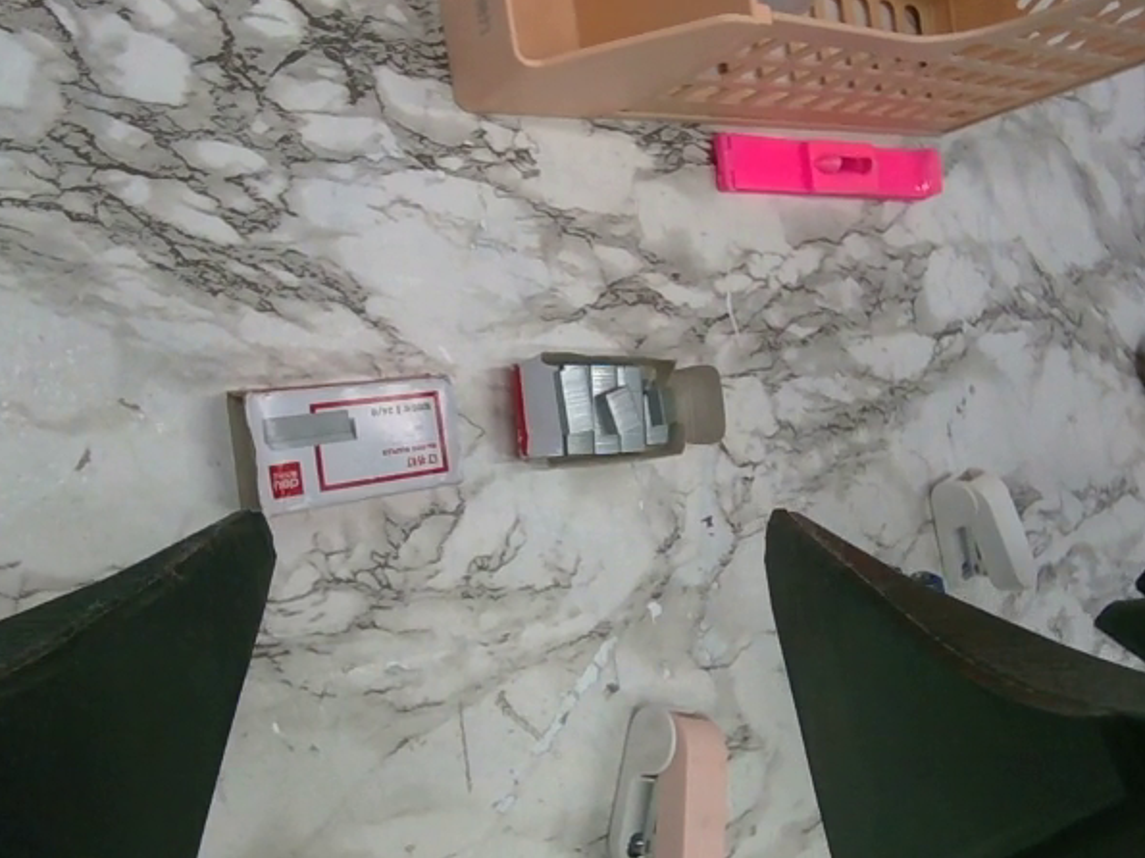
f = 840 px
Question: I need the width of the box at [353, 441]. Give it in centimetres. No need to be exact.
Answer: The physical width of the box at [353, 441] comes out to 4 cm.

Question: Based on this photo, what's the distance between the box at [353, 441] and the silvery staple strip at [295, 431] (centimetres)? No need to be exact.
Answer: The distance separating the box at [353, 441] and the silvery staple strip at [295, 431] is roughly 2 cm.

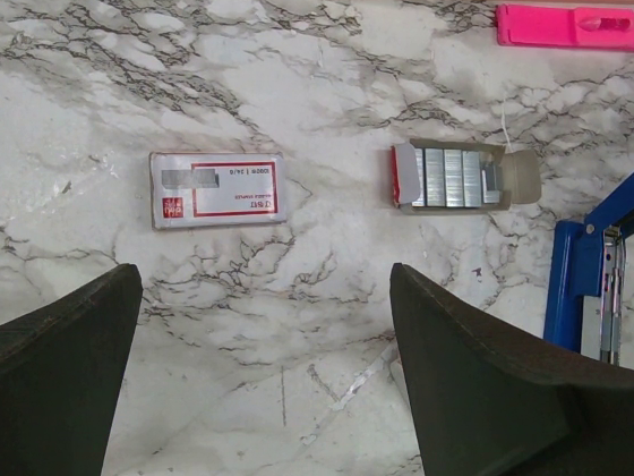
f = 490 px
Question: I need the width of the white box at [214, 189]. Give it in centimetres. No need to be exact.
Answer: The physical width of the white box at [214, 189] comes out to 4 cm.

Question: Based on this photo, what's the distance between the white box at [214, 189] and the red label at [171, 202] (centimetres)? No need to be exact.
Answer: The distance separating the white box at [214, 189] and the red label at [171, 202] is roughly 2 cm.

